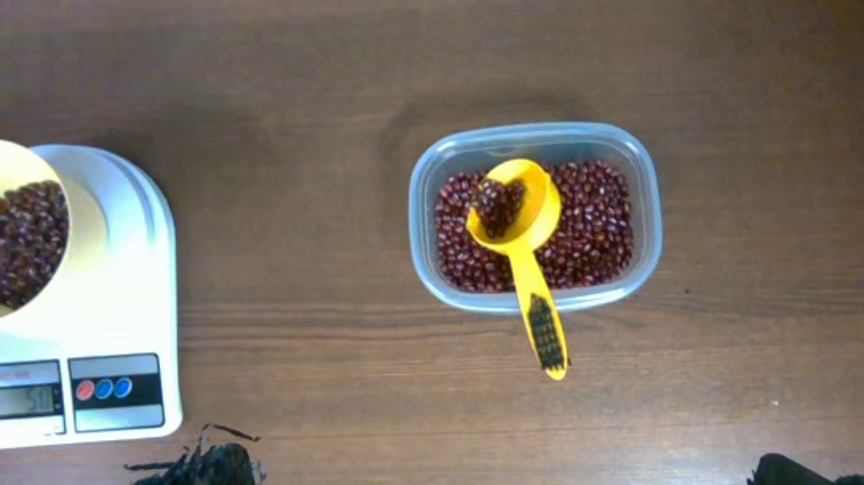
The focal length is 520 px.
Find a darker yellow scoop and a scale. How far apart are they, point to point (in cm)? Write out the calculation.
Darker yellow scoop: at (526, 240), depth: about 32.9 cm
Scale: at (80, 342), depth: about 37.9 cm
Offset across the image: about 33.4 cm
Depth offset = 37.9 - 32.9 = 5.0 cm
Distance = sqrt(offset across the image^2 + depth offset^2) = sqrt(33.4^2 + 5.0^2) = 33.8 cm
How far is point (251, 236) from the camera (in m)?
0.409
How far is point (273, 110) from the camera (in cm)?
42.1
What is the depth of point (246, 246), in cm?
40.9
